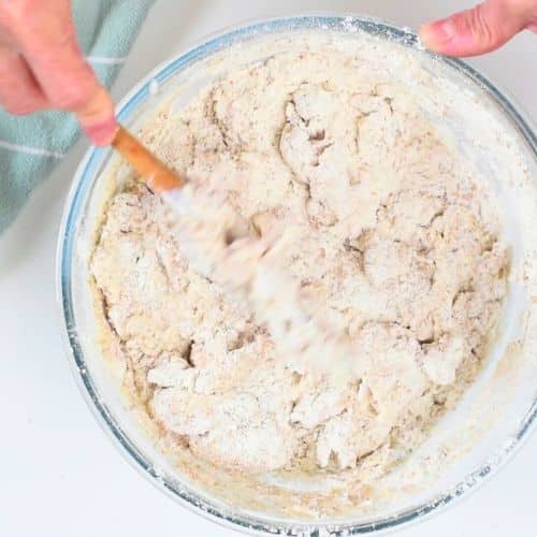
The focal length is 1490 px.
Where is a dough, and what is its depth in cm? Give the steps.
Position in the image: (336, 264)
Edges: (252, 474), (356, 58)
Span in pixels = √((356 − 252)² + (474 − 58)²) = 429 px
True span ≈ 23.0 cm
Distance from the camera = focal length × true span ÷ span in pixels = 1490 × 23.0 ÷ 429 = 79.9 cm
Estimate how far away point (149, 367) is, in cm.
80.6
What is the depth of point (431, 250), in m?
0.804
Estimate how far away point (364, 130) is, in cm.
79.9
